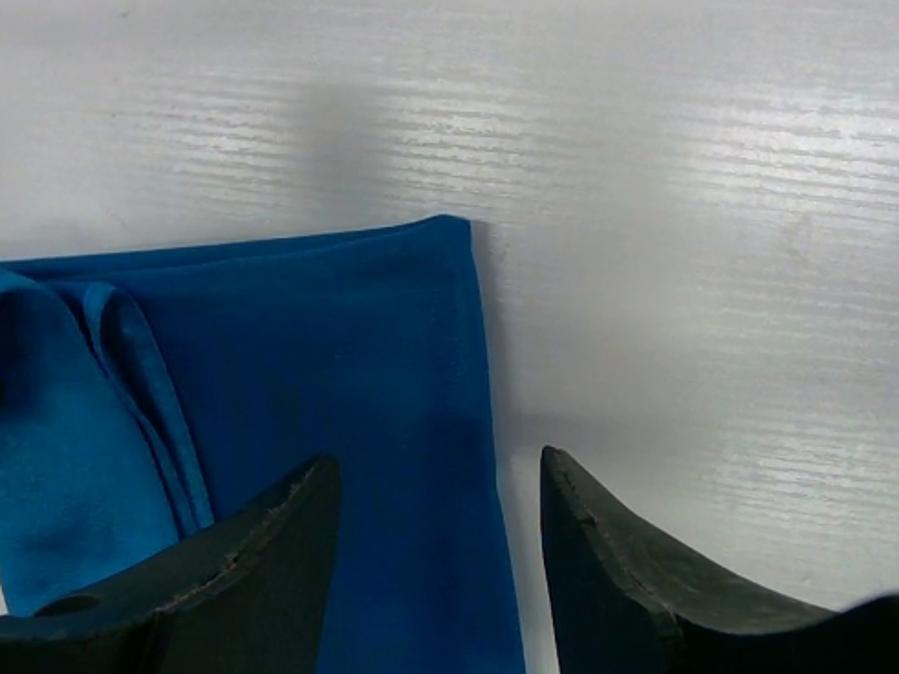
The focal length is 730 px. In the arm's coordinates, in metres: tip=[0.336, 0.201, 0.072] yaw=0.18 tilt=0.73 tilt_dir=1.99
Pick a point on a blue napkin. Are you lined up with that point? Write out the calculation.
Blue napkin: at (176, 378)
Where the gripper would land, going straight down: (477, 422)
Gap right in the image ≈ -0.086 m
Gap up in the image ≈ 0.009 m
Image right, in the arm's axes = (cos(yaw), sin(yaw)) = (cos(0.18), sin(0.18)) = (0.984, 0.179)
Image up, in the arm's axes = (-sin(yaw), cos(yaw)) = (-0.179, 0.984)
Move = gap right * image right + gap up * image up = -0.086 * (0.984, 0.179) + 0.009 * (-0.179, 0.984) = (-0.086, -0.007) m
Goal = tip + move = (0.336, 0.201) + (-0.086, -0.007) = (0.250, 0.194) m
Distance to move = sqrt((-0.086)^2 + (-0.007)^2) = 0.086 m
Lined up (within 0.02 m)? 0.086 >= 0.02, so no
